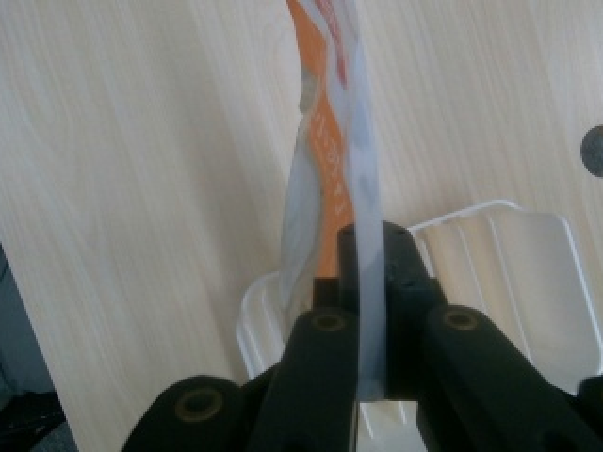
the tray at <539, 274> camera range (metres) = 0.30
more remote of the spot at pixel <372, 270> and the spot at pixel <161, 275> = spot at pixel <161, 275>
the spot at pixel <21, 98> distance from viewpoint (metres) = 0.33
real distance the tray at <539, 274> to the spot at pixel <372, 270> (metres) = 0.27
